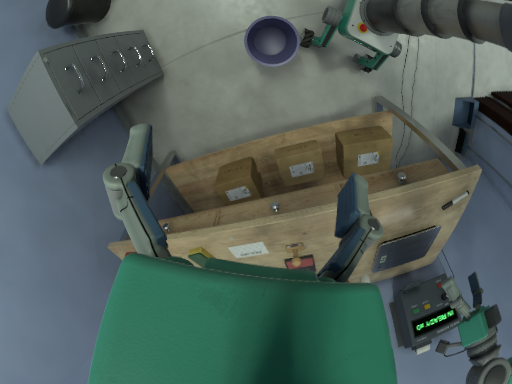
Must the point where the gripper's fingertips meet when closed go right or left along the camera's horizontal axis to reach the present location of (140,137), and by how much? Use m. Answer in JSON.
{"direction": "left", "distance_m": 0.059}

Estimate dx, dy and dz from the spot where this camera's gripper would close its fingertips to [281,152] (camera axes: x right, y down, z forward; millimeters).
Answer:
(142, -200, 1012)

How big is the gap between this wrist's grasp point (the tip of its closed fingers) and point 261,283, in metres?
0.09

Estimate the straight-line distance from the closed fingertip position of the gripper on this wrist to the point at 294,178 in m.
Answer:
1.08

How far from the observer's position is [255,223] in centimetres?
62.8

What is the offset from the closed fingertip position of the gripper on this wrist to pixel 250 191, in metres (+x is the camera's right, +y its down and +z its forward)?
(-0.029, 0.016, 1.021)

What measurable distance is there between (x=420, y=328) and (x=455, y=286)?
733 millimetres

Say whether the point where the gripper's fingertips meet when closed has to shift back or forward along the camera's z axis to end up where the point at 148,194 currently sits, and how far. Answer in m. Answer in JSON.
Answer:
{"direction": "back", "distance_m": 0.032}

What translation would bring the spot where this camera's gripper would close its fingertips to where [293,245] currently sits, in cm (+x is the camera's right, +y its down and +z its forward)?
(12.6, 19.7, 54.8)

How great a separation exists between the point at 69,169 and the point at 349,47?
1.68 meters

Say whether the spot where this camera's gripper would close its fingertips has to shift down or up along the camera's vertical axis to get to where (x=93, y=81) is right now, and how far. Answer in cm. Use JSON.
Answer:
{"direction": "up", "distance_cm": 40.8}

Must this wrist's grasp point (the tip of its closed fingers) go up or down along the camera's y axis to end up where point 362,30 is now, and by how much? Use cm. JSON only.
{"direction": "up", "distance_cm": 61.8}

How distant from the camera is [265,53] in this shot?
1.00 meters

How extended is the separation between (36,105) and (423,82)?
209.9 centimetres

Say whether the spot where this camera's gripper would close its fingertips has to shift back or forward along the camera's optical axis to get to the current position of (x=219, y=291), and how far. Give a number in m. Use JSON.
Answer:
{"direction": "back", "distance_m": 0.086}

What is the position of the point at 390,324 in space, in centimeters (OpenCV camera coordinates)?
(68.7, 67.6, 76.0)

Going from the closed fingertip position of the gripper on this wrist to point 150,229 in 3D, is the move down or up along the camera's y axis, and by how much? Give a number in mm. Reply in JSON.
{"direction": "down", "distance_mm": 31}

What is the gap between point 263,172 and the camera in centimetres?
130.6

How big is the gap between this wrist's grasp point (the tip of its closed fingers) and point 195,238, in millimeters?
616

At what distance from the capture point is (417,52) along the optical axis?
0.85m
